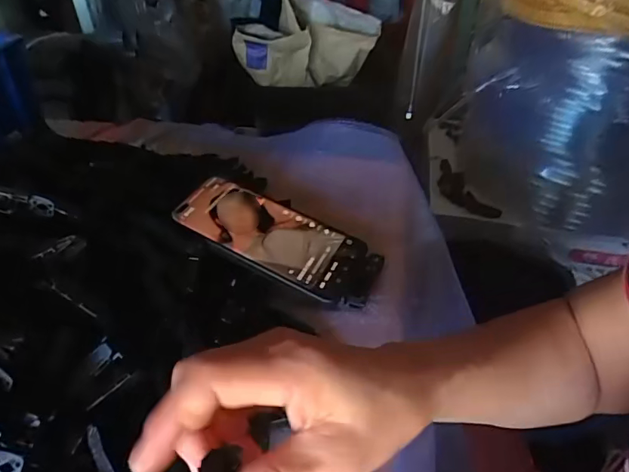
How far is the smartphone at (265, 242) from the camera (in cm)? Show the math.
Edge pixels: (186, 197), (372, 287)
Physical size across the line of sight ≈ 17.8 cm
Apparent size = √((372 − 186)² + (287 − 197)²) = 207 px
Focal length ≈ 480 px
Distance = focal length × physical size / apparent size = 480 × 17.8 / 207 = 41.3 cm
